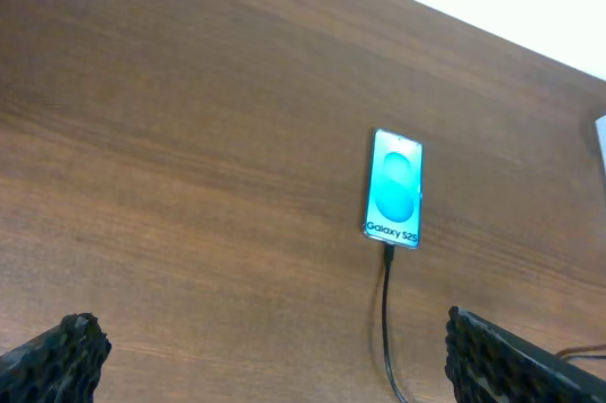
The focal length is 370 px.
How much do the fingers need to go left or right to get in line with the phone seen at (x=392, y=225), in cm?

13.1 cm right

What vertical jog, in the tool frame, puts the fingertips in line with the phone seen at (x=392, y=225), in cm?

13.8 cm down

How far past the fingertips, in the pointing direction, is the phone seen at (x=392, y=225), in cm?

29.8 cm

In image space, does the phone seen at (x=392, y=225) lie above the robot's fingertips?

yes

